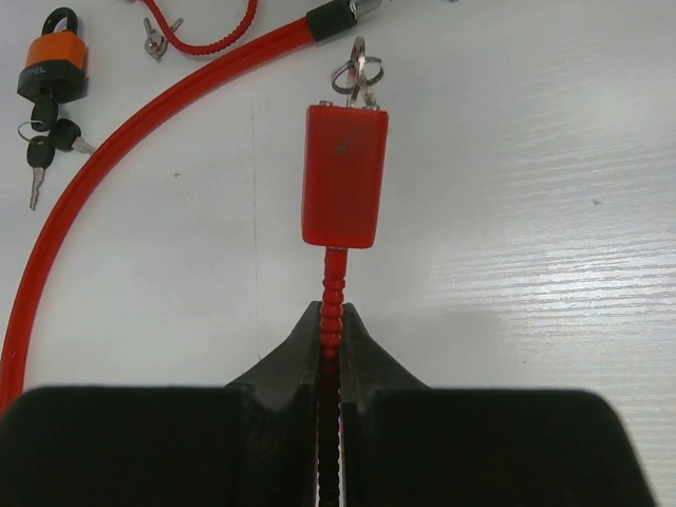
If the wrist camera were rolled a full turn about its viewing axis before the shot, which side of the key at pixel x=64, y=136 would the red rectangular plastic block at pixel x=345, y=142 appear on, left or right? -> Right.
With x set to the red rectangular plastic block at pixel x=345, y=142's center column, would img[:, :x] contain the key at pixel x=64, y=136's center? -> Yes.
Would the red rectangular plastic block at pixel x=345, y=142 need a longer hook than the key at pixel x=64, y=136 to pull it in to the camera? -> No.
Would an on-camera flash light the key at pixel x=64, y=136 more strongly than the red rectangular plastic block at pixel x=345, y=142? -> No.
